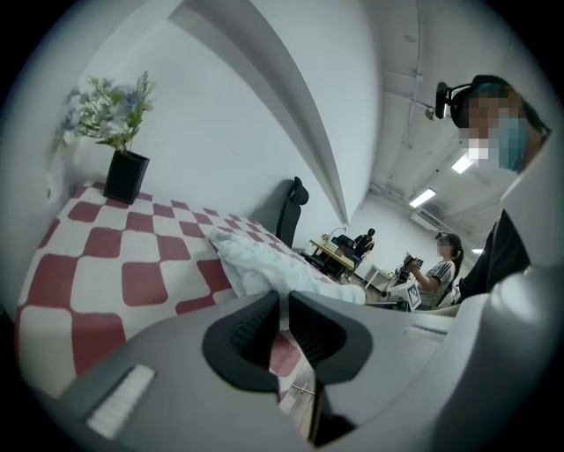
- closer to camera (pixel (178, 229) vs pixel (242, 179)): Pixel (178, 229).
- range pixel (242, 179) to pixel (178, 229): 46.8 centimetres.
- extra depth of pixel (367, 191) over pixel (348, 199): 187.1 centimetres.
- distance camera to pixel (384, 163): 266.8 centimetres.
